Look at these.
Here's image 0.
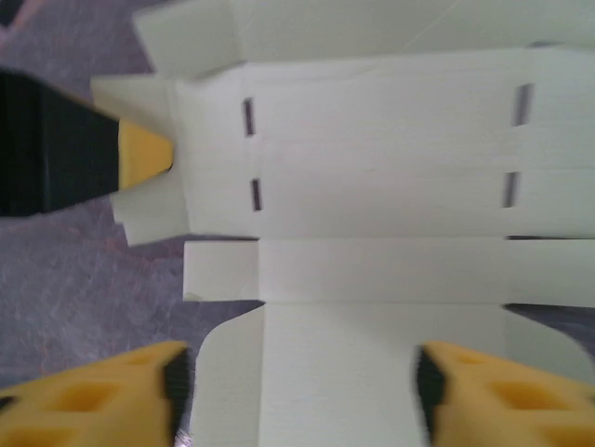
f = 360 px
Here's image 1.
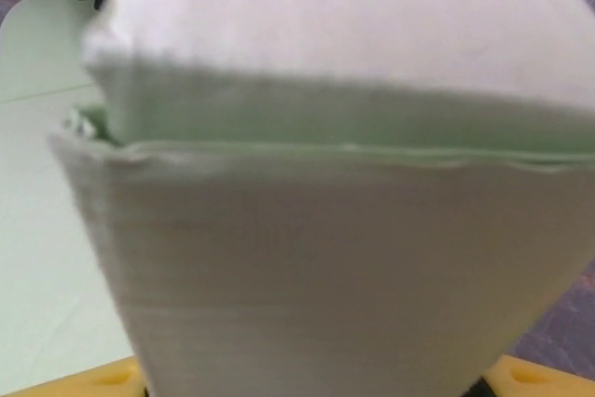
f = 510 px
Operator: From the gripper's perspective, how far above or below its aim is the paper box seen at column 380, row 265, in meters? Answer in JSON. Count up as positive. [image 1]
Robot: {"up_m": 0.043}
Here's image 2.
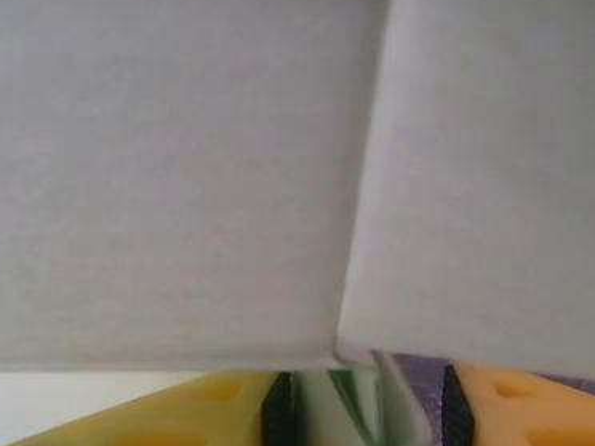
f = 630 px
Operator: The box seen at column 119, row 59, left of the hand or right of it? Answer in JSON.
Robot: {"value": "left"}
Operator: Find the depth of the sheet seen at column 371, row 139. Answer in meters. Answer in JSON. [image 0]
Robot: {"value_m": 0.199}
